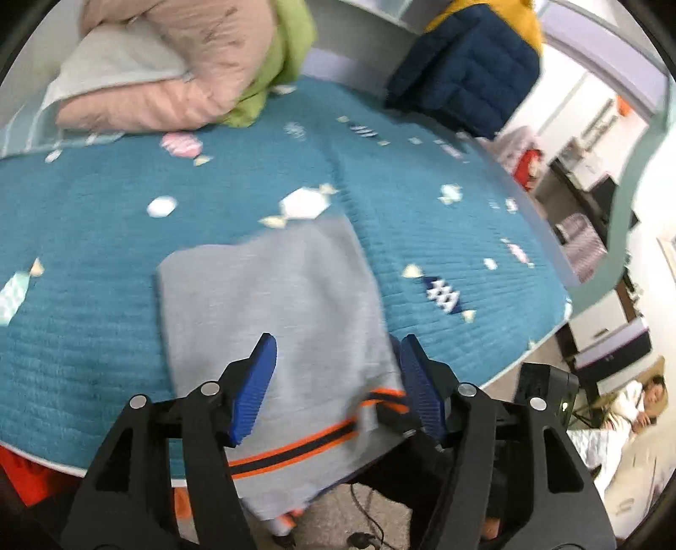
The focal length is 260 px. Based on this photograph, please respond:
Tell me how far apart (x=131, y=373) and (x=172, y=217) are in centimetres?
21.4

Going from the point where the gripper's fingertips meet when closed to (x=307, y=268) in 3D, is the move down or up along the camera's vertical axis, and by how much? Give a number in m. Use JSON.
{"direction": "up", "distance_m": 0.037}

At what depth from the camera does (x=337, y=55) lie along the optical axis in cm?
86.0

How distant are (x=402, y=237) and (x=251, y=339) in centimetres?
34.0

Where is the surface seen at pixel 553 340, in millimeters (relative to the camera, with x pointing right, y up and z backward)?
(1556, -501, -1342)

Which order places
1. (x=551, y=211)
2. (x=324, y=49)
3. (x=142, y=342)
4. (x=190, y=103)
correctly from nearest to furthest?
(x=142, y=342), (x=190, y=103), (x=324, y=49), (x=551, y=211)

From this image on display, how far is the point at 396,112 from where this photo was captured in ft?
3.363

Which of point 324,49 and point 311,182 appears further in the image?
point 324,49

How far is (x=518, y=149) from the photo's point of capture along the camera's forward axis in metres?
1.215

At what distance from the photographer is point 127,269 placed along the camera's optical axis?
24.2cm

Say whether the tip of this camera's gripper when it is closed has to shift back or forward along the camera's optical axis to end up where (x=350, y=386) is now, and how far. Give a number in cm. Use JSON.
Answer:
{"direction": "forward", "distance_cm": 12.8}

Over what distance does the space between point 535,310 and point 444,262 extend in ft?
1.276

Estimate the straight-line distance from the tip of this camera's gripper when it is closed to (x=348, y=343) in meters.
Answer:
0.162

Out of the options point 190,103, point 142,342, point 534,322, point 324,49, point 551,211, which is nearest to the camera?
point 142,342

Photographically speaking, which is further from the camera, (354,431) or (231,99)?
(231,99)

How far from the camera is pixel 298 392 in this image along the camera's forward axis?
23.7cm

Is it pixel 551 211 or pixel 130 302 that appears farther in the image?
pixel 551 211

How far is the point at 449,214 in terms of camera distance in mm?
625

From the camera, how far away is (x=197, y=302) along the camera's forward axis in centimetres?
24.7

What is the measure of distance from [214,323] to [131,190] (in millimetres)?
263

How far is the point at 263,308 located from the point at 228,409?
211 millimetres

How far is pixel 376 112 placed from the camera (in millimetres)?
897

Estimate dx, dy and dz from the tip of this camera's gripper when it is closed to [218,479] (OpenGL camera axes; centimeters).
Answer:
(-2.6, -1.2, 9.1)

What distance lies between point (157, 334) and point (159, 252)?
0.108 meters

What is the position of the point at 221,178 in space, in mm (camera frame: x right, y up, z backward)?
(-188, 151, -384)

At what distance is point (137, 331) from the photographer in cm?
21.5

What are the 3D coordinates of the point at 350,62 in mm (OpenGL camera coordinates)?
(63, 928, -900)
